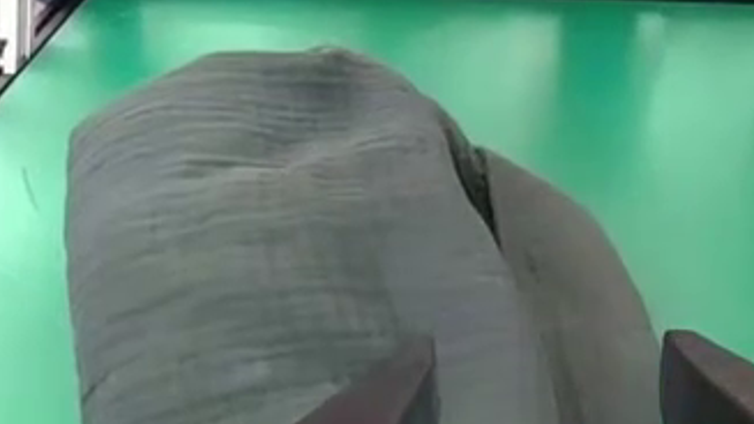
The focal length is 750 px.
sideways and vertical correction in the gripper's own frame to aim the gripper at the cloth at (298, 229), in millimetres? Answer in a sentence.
The gripper should go 66 mm left and 23 mm down.
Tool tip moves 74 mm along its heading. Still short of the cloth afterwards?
Yes
